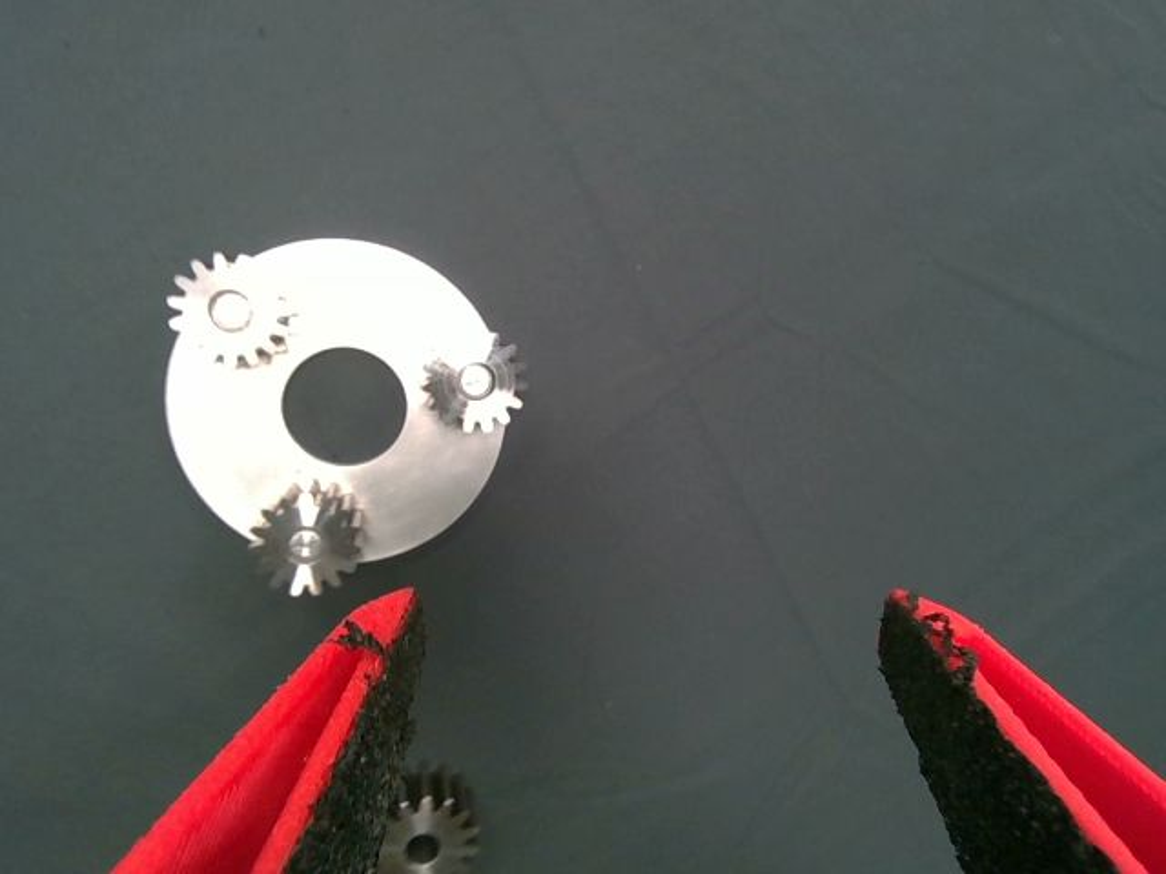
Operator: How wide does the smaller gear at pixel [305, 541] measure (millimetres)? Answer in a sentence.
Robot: For the smaller gear at pixel [305, 541], the width is 40 millimetres.
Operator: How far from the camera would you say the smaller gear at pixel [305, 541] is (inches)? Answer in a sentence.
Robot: Measured from the camera, the smaller gear at pixel [305, 541] is 11.0 inches away.
